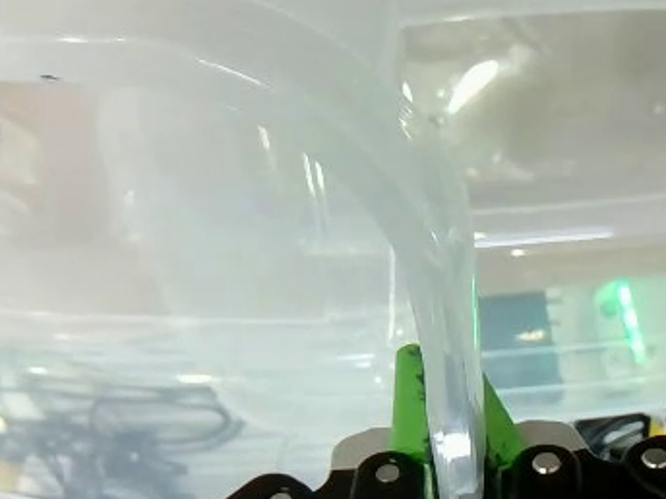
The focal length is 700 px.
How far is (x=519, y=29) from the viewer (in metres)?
0.28

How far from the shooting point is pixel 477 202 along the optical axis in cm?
35.0

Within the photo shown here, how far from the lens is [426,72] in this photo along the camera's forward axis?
301 millimetres

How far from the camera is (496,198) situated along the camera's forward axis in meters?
0.35

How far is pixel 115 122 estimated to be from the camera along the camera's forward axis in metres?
0.30

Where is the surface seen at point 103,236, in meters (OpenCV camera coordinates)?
(-0.114, -0.006, 0.336)

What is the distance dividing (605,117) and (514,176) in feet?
0.18

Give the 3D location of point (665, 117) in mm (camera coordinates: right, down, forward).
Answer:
(158, -64, 307)

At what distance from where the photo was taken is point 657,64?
11.32 inches

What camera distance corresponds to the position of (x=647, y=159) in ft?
1.06

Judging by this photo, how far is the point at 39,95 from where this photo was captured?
0.980ft

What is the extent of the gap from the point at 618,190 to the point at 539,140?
56mm

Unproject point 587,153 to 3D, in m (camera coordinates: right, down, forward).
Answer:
(0.123, -0.047, 0.325)

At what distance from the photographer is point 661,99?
30.0 cm
